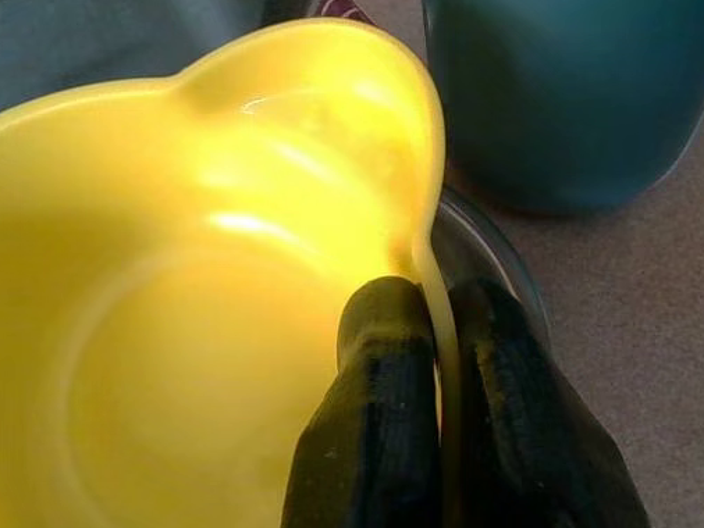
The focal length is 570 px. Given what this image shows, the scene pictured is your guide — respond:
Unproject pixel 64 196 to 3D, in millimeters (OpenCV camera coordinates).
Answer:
(-65, -15, 131)

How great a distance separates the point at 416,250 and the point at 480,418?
33 millimetres

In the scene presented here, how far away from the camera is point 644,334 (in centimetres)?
14.8

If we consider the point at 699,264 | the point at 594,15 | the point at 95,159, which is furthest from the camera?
the point at 699,264

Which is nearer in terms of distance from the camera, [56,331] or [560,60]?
[560,60]

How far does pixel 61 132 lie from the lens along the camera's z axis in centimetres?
12.3

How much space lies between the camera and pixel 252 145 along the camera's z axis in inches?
5.14

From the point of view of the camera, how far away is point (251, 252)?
0.141 m

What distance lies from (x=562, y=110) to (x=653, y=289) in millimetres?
63

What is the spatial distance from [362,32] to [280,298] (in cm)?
6.4

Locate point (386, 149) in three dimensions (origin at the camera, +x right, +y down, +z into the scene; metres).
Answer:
(0.007, -0.024, 0.119)

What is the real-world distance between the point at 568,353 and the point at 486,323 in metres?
0.087

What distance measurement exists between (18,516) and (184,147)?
0.087 m

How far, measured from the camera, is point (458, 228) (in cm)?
13.2

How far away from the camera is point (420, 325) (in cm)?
7.8

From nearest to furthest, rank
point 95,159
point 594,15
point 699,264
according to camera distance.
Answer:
point 594,15
point 95,159
point 699,264

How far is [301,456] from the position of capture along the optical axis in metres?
0.065

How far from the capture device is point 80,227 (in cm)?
13.6

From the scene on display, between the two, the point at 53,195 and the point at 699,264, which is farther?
the point at 699,264

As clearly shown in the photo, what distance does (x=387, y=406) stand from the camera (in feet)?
0.209

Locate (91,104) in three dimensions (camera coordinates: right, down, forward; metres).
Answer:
(-0.054, -0.033, 0.121)

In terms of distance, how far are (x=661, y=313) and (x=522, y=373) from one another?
4.23 inches

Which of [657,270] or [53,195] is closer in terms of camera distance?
[53,195]
